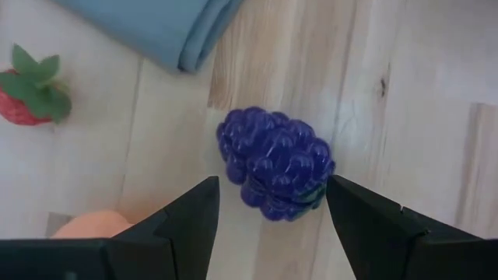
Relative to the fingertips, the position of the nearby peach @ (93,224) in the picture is lower.
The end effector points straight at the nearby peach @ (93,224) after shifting 9.2 cm to the left and 3.1 cm down.
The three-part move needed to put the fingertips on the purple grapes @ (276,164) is 0.1 cm to the right, 0.9 cm up and 0.1 cm forward.
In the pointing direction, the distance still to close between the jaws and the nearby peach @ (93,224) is 1.2 cm.
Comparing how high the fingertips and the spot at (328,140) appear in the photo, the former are lower.
